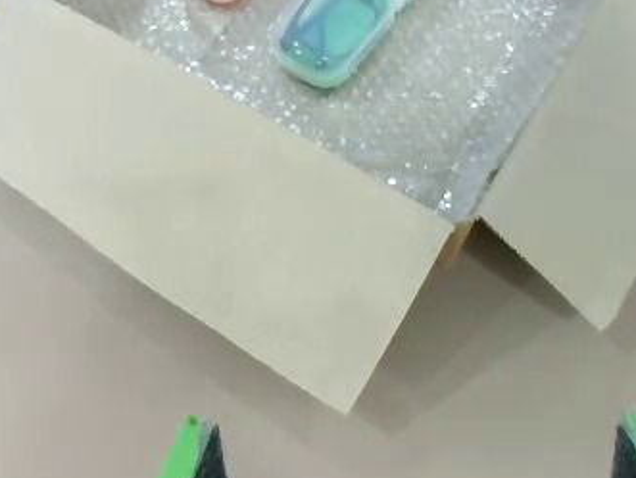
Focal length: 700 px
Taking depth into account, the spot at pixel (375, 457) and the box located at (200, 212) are 18.1 cm apart.
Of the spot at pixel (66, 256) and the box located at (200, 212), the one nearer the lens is the box located at (200, 212).
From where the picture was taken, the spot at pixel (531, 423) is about 40.5 cm away.
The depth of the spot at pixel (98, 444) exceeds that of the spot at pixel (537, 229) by 9.0 cm.
